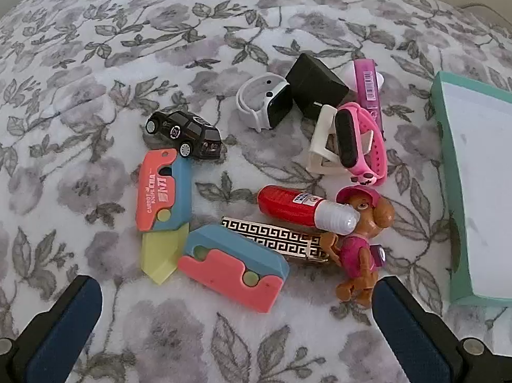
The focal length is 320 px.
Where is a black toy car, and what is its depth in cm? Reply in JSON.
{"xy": [185, 133], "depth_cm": 25.6}
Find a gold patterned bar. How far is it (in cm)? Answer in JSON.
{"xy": [270, 239], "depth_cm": 22.3}
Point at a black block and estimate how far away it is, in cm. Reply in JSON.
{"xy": [315, 84], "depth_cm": 26.4}
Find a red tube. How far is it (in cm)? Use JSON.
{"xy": [299, 206], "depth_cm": 21.1}
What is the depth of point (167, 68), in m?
0.338
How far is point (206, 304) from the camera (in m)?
0.217
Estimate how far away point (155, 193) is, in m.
0.241
